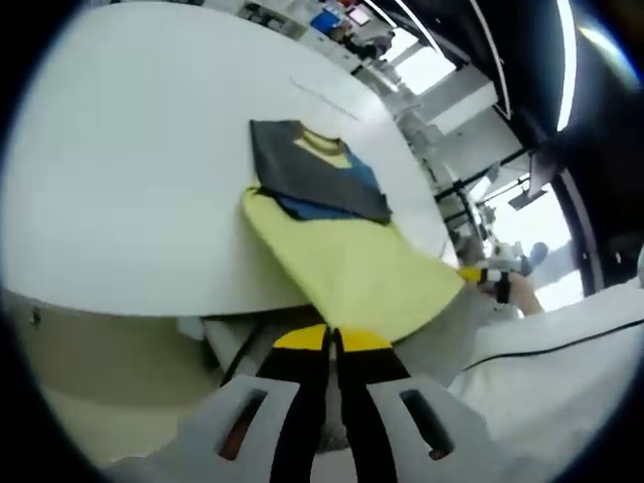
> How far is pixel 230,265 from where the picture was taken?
21.3 cm
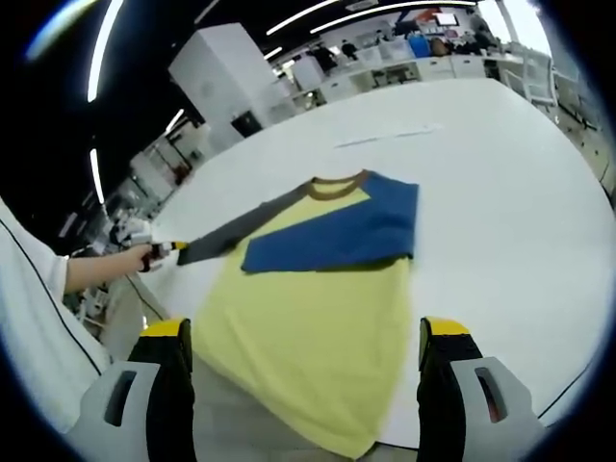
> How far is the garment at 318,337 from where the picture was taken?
22.1 cm
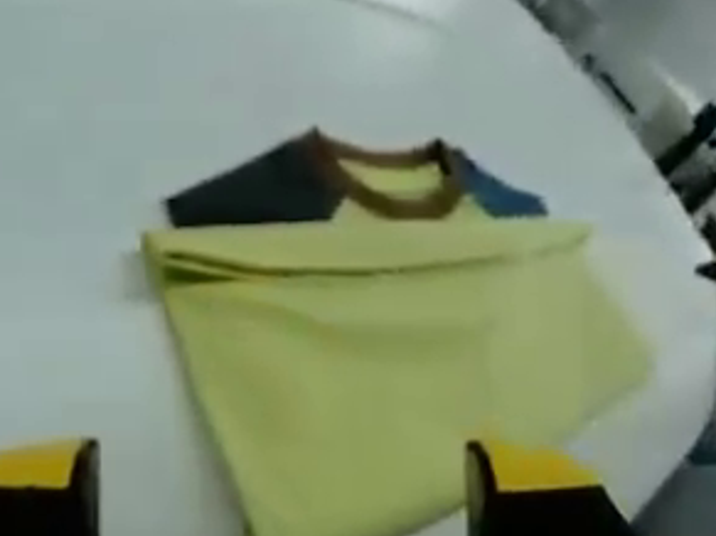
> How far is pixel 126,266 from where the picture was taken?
21.9 cm
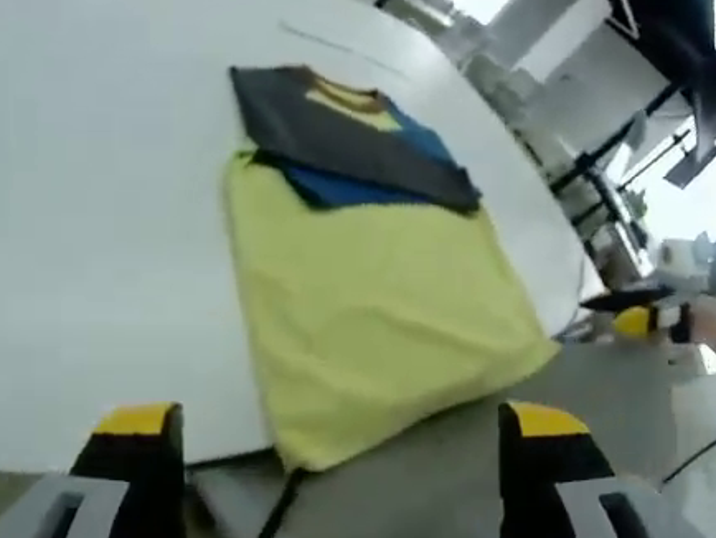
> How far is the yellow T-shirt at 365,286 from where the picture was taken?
26.7 cm
